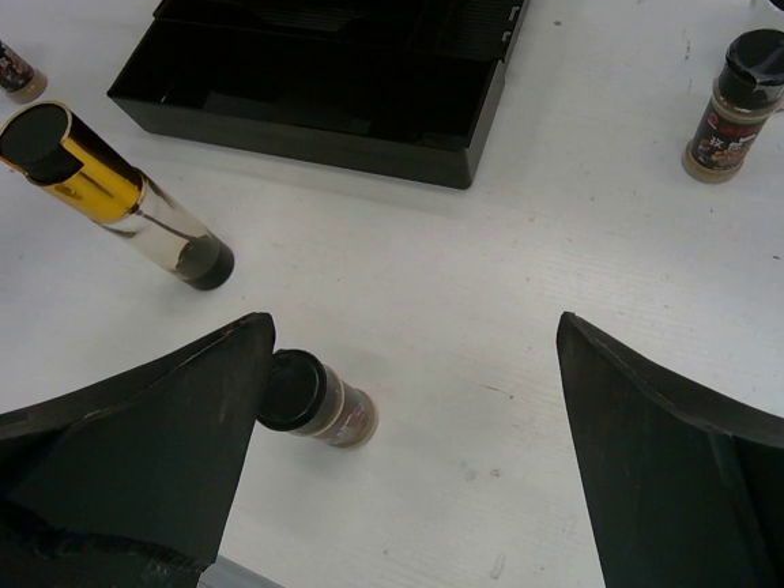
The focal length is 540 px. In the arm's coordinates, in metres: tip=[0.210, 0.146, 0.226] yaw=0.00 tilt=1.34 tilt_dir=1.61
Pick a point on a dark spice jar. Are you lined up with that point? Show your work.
Dark spice jar: at (320, 400)
Going straight down, the gripper lands at: (484, 439)
Offset right in the picture: about -0.070 m
Offset up in the picture: about 0.005 m
Picture right, in the arm's axes = (cos(yaw), sin(yaw)) = (cos(0.00), sin(0.00)) = (1.000, 0.000)
Picture up, in the arm's axes = (-sin(yaw), cos(yaw)) = (0.000, 1.000)
Move = offset right * picture right + offset up * picture up = -0.070 * (1.000, 0.000) + 0.005 * (0.000, 1.000) = (-0.070, 0.005) m
New position = tip + move = (0.210, 0.146) + (-0.070, 0.005) = (0.140, 0.151) m
Length of the move = sqrt((-0.070)^2 + 0.005^2) = 0.070 m
Lined up (within 0.02 m)? 0.070 >= 0.02, so no
